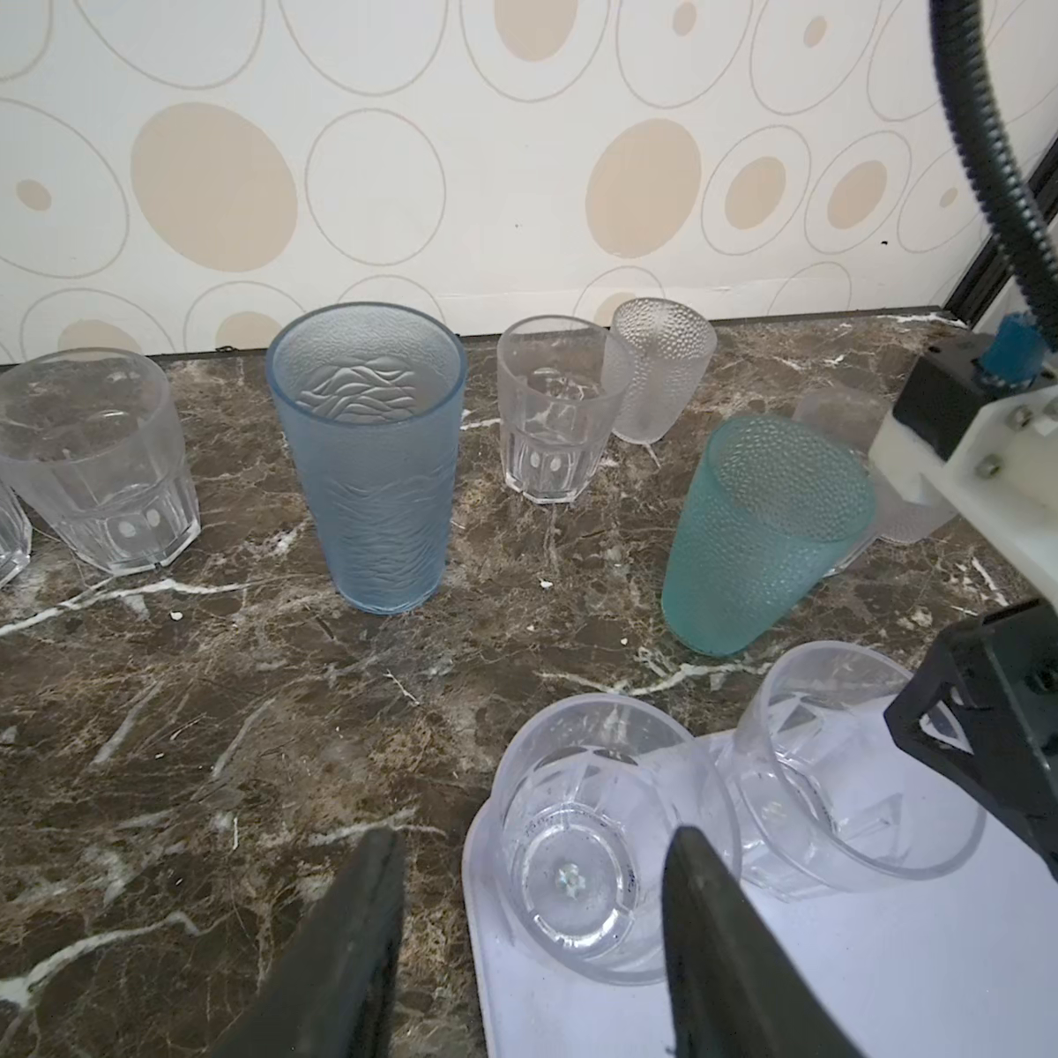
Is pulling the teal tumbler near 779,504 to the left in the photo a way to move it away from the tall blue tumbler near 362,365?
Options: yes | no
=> no
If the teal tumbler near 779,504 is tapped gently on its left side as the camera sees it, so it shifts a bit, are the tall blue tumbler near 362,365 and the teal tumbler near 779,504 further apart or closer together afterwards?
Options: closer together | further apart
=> further apart
